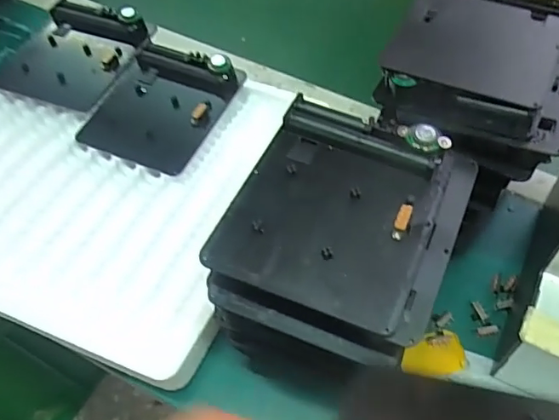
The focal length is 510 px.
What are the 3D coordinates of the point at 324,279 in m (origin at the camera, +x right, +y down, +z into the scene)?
(0.025, 0.037, 0.269)

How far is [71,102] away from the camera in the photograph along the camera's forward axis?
1.706 feet

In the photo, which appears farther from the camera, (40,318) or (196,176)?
(196,176)

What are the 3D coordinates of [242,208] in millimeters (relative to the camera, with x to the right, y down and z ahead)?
(-20, -1, 294)

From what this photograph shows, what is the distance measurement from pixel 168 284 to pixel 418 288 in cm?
21.7

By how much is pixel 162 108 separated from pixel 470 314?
33.3cm

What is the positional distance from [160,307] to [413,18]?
282mm

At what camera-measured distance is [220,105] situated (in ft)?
1.639

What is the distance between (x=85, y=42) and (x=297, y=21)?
23.9 centimetres

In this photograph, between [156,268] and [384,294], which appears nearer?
[384,294]

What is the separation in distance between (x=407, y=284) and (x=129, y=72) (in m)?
0.378

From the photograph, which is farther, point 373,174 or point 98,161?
point 98,161

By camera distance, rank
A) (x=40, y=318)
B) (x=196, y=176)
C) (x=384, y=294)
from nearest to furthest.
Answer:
(x=384, y=294) < (x=40, y=318) < (x=196, y=176)

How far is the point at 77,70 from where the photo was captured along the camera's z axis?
530 millimetres

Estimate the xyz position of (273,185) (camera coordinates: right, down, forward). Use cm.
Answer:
(-0.2, -1.4, 30.0)

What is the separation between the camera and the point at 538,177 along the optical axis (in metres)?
0.461

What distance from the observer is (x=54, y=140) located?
50.2cm

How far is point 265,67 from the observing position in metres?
0.574

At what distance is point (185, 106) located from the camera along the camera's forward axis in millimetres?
498

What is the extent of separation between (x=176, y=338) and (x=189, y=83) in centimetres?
25.2

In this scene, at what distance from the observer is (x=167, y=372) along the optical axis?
35.3 cm

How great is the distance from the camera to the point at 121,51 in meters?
0.543

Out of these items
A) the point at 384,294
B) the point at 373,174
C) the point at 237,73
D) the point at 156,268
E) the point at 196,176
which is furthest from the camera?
the point at 237,73
